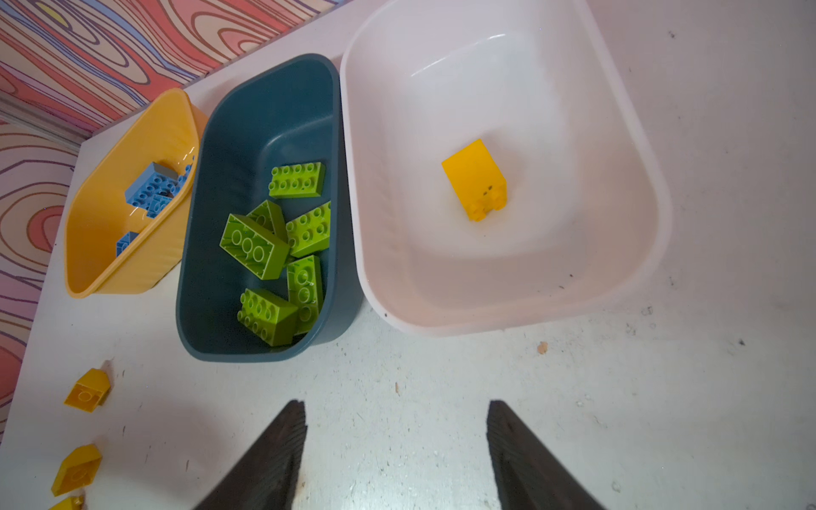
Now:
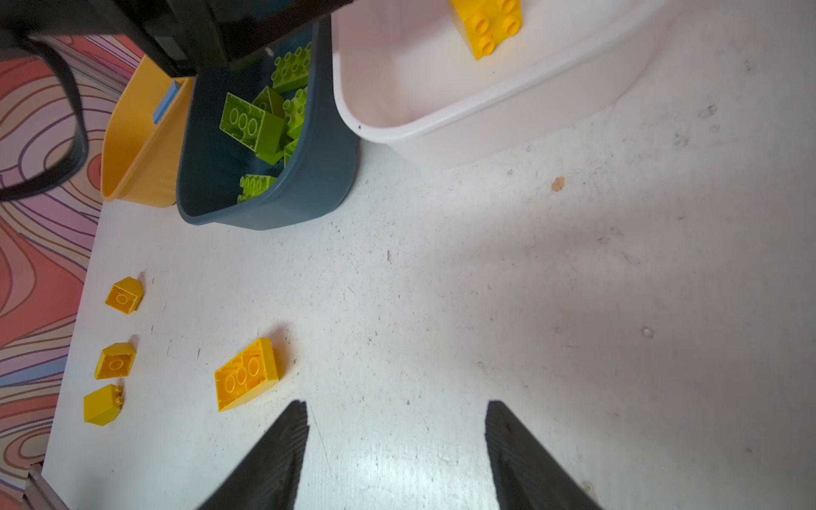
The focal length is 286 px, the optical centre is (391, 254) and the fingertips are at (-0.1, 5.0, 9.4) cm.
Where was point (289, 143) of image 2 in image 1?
[294, 264]
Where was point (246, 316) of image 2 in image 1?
[245, 429]
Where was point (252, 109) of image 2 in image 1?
[257, 236]
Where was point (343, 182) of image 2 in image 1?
[353, 317]
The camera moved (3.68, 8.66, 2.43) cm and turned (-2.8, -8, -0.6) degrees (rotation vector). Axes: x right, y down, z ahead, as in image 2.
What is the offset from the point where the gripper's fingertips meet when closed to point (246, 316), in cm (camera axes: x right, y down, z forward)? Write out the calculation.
Match in image 1: (245, 429)
Lens distortion: small, but non-square pixels can throw off triangulation
Estimated depth ~ 27.3 cm
Right of the camera ~ -13.8 cm
Down from the camera ~ 5.6 cm
Offset = (right, down, depth) - fingertips = (-13.8, 5.6, 27.3) - (-0.1, 5.0, 9.4) = (-13.7, 0.6, 17.9) cm
If I closed now, would that point be between the fingertips? no
